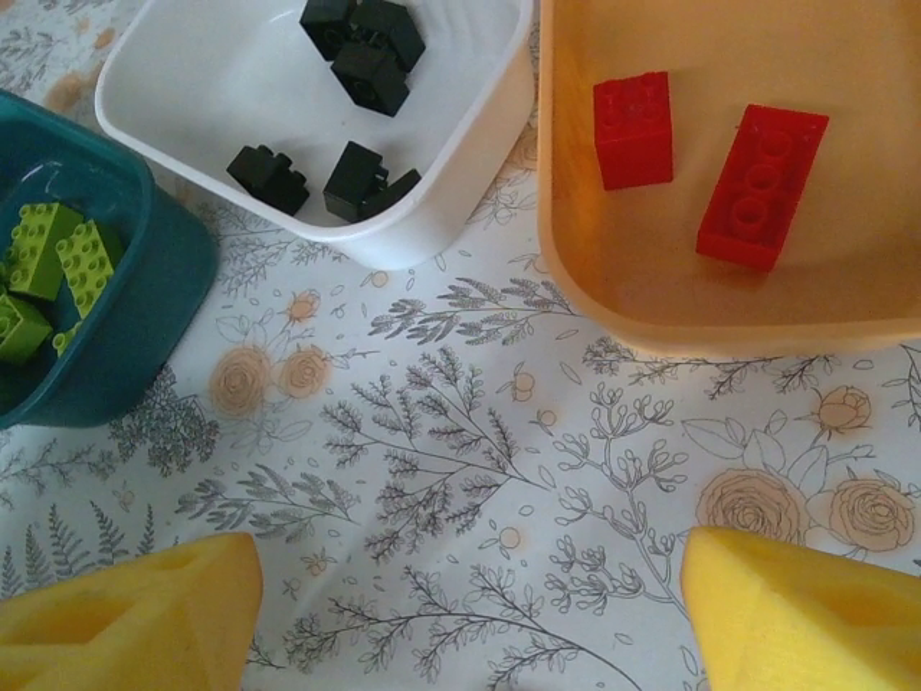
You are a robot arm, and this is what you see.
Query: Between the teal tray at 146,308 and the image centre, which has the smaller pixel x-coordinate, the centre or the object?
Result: The object.
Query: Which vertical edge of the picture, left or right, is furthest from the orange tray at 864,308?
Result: Left.
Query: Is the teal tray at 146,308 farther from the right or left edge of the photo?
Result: Right.
